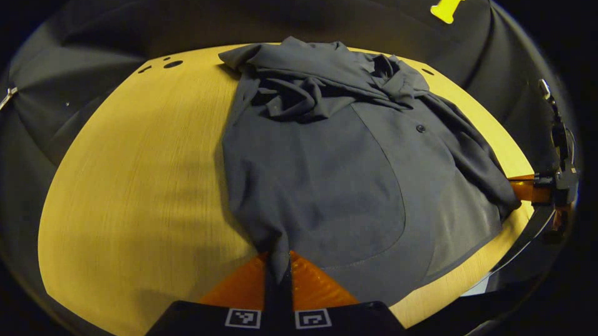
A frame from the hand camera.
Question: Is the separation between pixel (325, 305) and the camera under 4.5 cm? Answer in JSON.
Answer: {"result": false}

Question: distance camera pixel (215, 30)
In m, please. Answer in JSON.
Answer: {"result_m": 0.379}

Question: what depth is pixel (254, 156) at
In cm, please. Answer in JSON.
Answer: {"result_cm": 19.6}

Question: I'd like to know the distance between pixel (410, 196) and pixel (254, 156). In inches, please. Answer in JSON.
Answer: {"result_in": 6.6}

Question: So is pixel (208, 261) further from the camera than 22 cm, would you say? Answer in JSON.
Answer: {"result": false}

